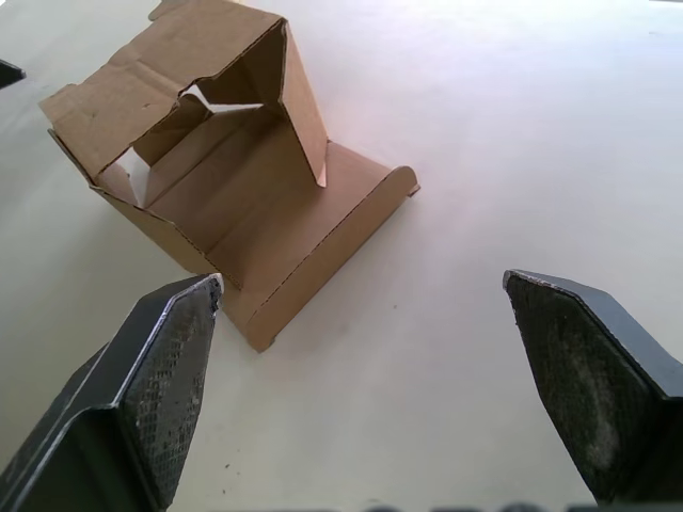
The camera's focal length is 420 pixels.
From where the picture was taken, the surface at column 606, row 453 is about 6.6 centimeters away.
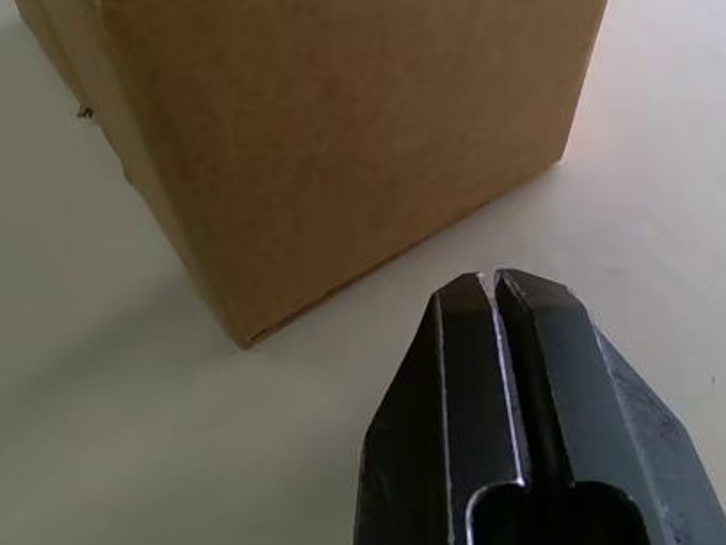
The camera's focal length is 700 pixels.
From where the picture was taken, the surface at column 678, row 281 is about 10.6 centimeters away.
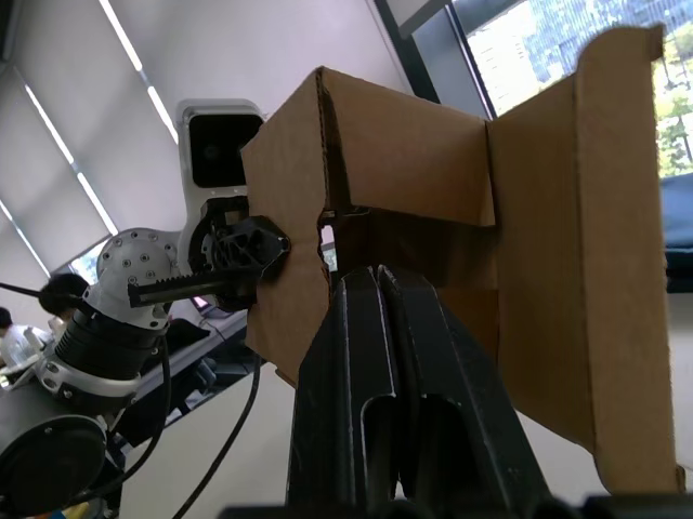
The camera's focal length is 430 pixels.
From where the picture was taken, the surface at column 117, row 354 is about 27.9 centimeters away.
